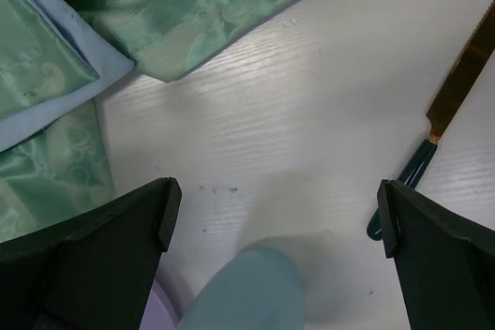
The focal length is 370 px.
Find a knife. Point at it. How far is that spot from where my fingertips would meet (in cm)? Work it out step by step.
Where the fingertips would meet: at (276, 188), depth ~ 14.9 cm
Knife: at (473, 58), depth ~ 22.5 cm
Ahead = object depth - fingertip depth = 22.5 - 14.9 = 7.6 cm
Right of the fingertips ~ 11.8 cm
Down from the fingertips ~ -7.0 cm
Distance = sqrt(ahead**2 + right**2 + down**2) = sqrt(7.6**2 + 11.8**2 + (-7.0)**2) = 15.7 cm
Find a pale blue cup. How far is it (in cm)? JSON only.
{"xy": [244, 321], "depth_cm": 20.7}
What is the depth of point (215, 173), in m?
0.282
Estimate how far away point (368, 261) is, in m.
0.280
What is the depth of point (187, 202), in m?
0.294
